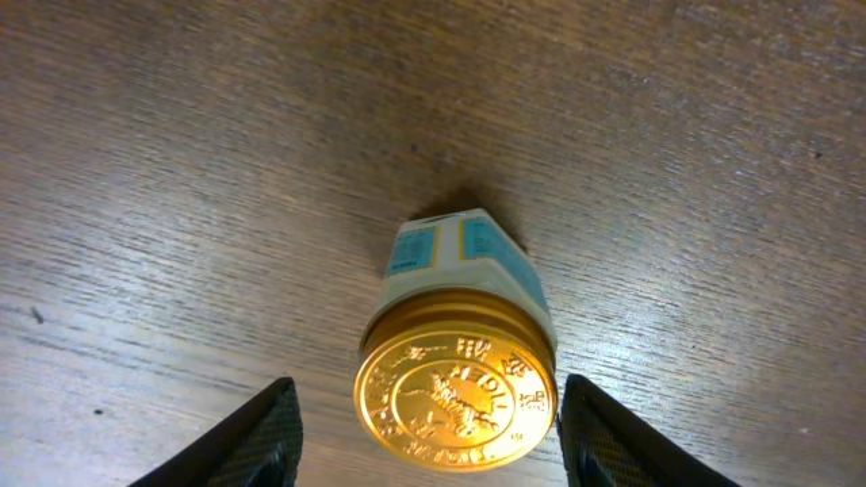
* **the small gold-lidded jar at column 455, row 383 lateral offset from jaws:** right: 0.5 centimeters
* **EE-frame vertical error the small gold-lidded jar at column 455, row 383:** up: 1.5 centimeters
